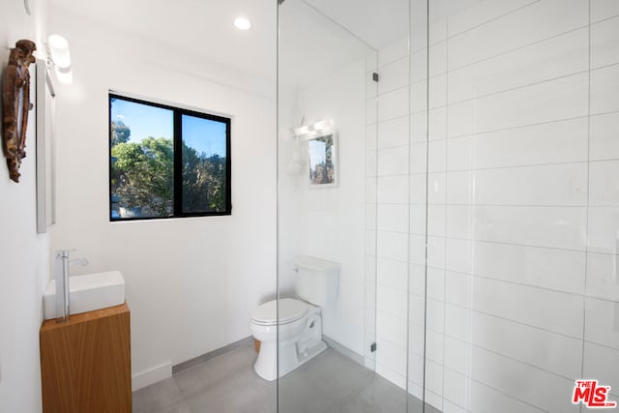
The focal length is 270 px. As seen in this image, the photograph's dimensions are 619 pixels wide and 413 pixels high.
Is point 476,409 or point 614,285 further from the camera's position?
point 476,409

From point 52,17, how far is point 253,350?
2.80 m

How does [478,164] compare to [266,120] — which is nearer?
[478,164]

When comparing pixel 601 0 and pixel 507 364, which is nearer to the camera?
pixel 601 0

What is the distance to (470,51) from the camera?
1526 millimetres

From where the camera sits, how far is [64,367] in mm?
1261

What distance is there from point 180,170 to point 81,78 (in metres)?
0.83

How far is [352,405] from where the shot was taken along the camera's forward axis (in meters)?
1.58

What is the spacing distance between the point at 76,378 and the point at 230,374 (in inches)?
42.2

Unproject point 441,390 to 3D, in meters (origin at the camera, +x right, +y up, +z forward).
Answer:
(0.83, -1.16, 1.67)

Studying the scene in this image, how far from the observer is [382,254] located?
5.94ft

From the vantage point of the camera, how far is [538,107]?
1315 mm

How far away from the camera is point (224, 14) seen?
171cm

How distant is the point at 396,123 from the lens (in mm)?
1705

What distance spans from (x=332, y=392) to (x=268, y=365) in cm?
62

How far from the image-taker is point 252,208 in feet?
8.43

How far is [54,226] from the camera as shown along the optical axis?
166cm

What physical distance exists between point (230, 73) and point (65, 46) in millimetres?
1221

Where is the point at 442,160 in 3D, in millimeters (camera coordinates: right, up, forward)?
(828, 289, 1657)

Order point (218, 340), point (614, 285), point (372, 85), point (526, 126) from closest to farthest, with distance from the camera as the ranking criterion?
point (614, 285) < point (526, 126) < point (372, 85) < point (218, 340)

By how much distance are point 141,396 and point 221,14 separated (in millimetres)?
2628

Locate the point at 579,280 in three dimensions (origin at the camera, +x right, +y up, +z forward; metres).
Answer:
(1.24, -0.34, 1.22)

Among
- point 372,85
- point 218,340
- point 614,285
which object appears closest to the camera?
point 614,285
